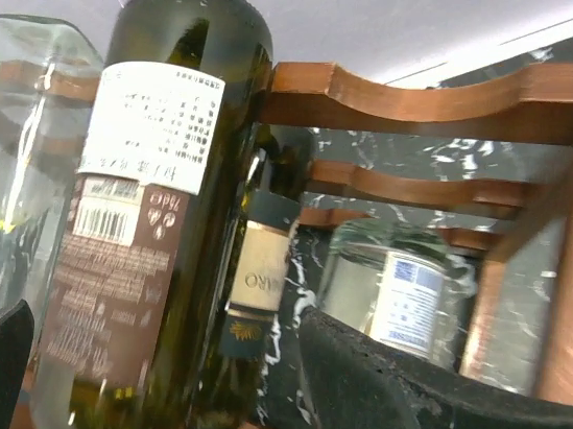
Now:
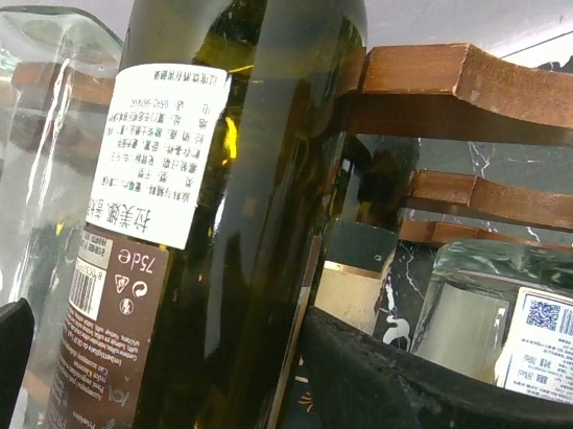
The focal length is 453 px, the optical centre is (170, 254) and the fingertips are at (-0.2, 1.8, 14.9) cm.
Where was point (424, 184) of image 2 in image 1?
[319, 170]
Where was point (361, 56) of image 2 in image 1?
[269, 68]
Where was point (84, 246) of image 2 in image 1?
[105, 194]
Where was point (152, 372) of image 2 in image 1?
[174, 282]
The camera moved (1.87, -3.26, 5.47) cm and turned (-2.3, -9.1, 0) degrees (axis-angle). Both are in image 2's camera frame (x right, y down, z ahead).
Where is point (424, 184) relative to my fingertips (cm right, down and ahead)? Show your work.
In image 1: (319, 170)
Lens distortion: small
With the camera's turn undone = (319, 170) rotated by (2.3, 9.1, 0) degrees = (406, 144)
Shift in y = 144 - 184 = -40 px
Pixels from centre = 144 - 254 = -110 px
Depth = (focal length * move down - pixels from centre * move ahead) / shift = (453 * (-3.26) - (-110) * 5.47) / (-40) = (-1476.78 - (-601.7)) / (-40) = -875.08 / (-40) = 21.9 cm
Right of the camera: about 12.4 cm
Down from the camera: about -3.5 cm
Offset = (right, down, depth) - fingertips = (12.4, -3.5, 21.9) - (-0.2, 1.8, 14.9) = (12.6, -5.3, 7.0) cm
Is that point where the fingertips would close? no
